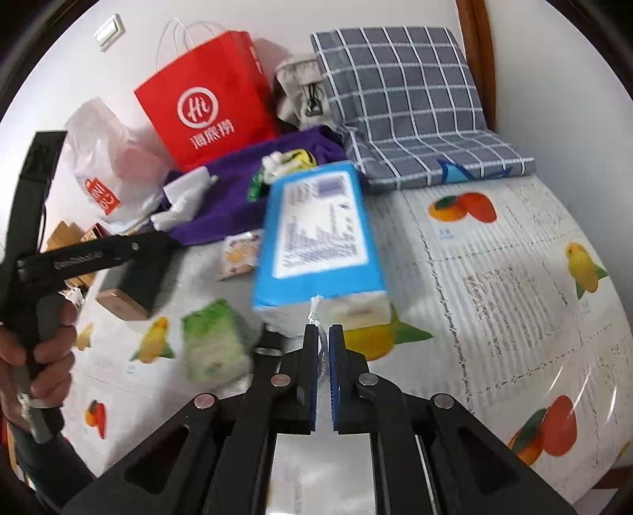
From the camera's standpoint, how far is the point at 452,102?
290mm

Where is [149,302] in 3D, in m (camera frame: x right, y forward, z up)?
(-0.228, 0.263, -0.043)

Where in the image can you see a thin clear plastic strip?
[315,313]

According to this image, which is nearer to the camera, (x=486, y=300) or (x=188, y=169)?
(x=486, y=300)

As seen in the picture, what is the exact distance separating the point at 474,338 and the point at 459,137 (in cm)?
32.0

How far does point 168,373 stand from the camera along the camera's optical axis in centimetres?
20.1

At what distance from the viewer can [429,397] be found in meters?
0.14

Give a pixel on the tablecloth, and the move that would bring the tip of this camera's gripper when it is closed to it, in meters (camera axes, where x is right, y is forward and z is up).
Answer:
[514, 277], offset (0.173, 0.039, 0.029)

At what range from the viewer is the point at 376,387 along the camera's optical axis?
7.2 centimetres

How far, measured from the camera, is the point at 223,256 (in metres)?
0.28

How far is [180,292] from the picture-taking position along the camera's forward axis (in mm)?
270

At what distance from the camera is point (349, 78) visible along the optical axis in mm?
276

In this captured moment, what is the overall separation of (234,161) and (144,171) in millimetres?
209

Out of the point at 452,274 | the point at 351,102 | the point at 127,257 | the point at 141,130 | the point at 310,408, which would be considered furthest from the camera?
the point at 141,130

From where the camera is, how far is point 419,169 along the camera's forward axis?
25.1 centimetres

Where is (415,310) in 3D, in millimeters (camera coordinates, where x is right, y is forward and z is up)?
(75, 182, -33)

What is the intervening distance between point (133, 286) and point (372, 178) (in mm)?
320

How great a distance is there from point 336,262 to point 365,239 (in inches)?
1.06

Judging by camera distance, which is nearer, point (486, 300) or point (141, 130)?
point (486, 300)

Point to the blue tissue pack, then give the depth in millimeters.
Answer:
(320,229), 180 millimeters
